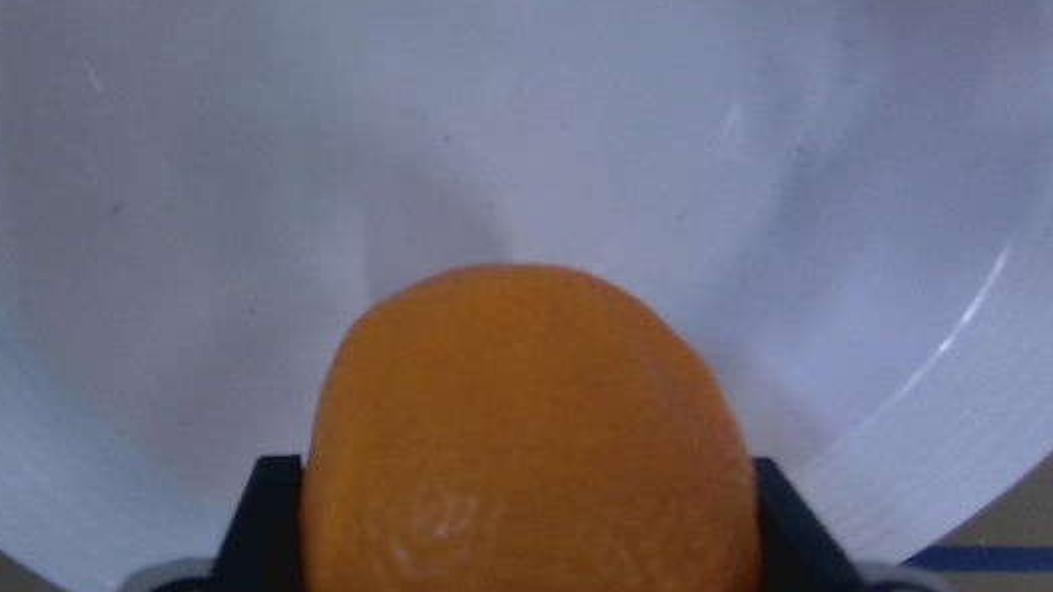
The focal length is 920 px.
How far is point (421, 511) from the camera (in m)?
0.113
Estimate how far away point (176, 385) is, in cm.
16.8
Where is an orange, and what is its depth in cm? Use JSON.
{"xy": [529, 497], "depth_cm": 11.2}
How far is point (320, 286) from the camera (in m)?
0.173
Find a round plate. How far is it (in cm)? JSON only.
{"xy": [198, 34], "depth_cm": 14.0}
